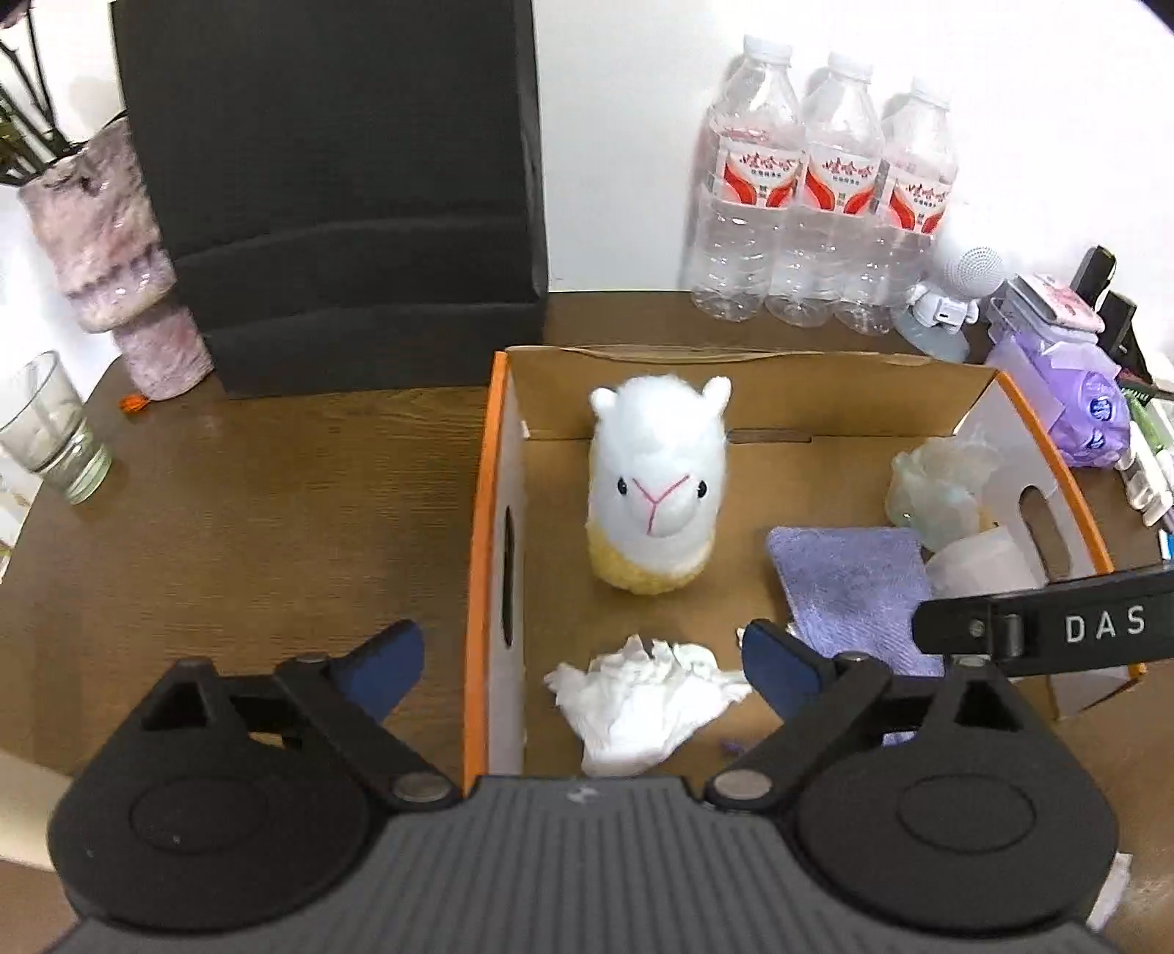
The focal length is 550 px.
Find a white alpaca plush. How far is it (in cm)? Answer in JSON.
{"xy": [658, 448], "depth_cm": 17.9}
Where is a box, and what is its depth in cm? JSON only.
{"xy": [817, 425], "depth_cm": 32.1}
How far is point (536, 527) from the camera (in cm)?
28.7
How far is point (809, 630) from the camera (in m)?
0.23
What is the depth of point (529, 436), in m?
0.32
